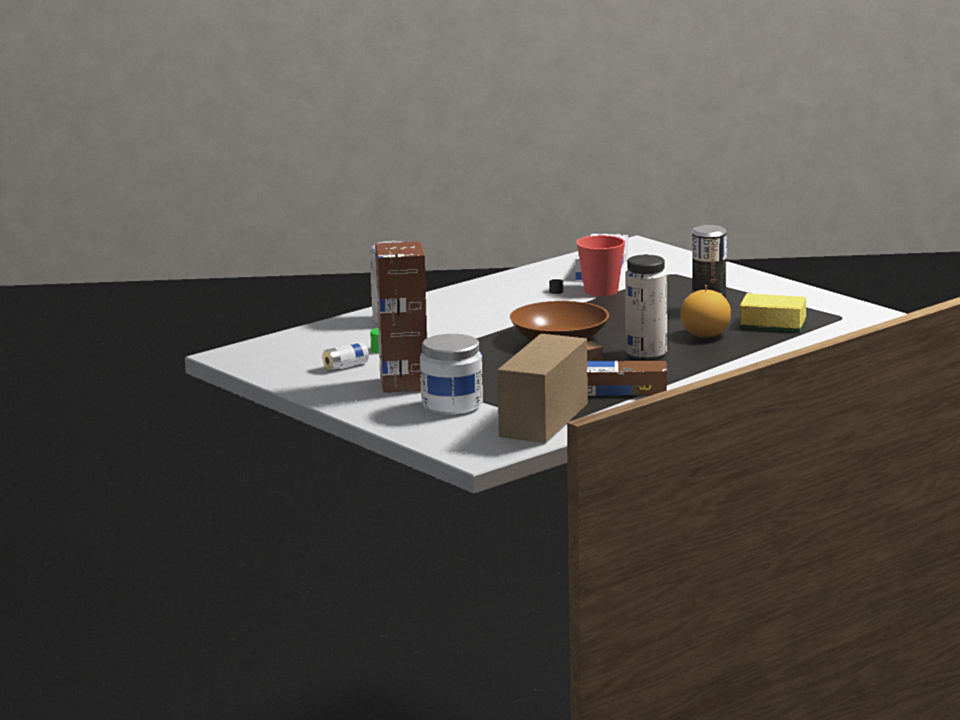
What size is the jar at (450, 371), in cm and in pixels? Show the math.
Physical size ≈ 11.2 cm
Endpoints: (450, 334), (452, 413)
Size in pixels = √((452 − 450)² + (413 − 334)²) = 79 px
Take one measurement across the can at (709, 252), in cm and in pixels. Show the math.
Physical size ≈ 9.8 cm
Endpoints: (709, 225), (709, 289)
Size in pixels = 289 − 225 = 64 px
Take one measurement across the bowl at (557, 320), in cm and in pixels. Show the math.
Physical size ≈ 14.5 cm
Endpoints: (511, 321), (607, 319)
Size in pixels = √((607 − 511)² + (321 − 319)²) = 96 px
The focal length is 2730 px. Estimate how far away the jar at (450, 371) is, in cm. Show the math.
Distance from the camera = focal length × physical size / size in pixels = 2730 × 11.2 / 79 = 387.0 cm
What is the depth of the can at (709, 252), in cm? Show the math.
Distance from the camera = focal length × physical size / size in pixels = 2730 × 9.8 / 64 = 418.0 cm
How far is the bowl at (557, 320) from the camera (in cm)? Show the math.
Distance from the camera = focal length × physical size / size in pixels = 2730 × 14.5 / 96 = 412.3 cm
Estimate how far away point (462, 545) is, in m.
5.823
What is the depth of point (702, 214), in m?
7.723
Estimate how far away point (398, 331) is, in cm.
388.1
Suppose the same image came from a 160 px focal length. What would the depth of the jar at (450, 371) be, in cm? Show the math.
Distance from the camera = focal length × physical size / size in pixels = 160 × 11.2 / 79 = 22.7 cm
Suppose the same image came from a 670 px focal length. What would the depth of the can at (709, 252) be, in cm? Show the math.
Distance from the camera = focal length × physical size / size in pixels = 670 × 9.8 / 64 = 102.6 cm
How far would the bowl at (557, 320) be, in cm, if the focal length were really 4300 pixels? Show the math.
Distance from the camera = focal length × physical size / size in pixels = 4300 × 14.5 / 96 = 649.5 cm
